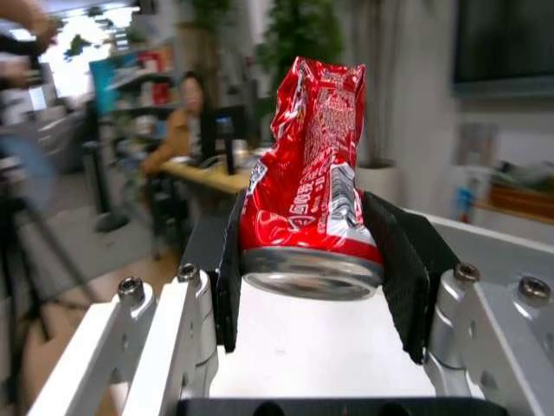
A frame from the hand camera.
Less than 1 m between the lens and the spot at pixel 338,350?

yes

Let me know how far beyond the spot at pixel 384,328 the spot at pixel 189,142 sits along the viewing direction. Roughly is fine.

The depth of the spot at pixel 189,142 minus the depth of the spot at pixel 384,328 comes out to 1.7 m.

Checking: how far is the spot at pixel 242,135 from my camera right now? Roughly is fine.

The spot at pixel 242,135 lies at roughly 1.7 m from the camera.

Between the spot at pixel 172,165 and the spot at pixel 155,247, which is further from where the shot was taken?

Of the two, the spot at pixel 155,247 and the spot at pixel 172,165, the farther is the spot at pixel 155,247.

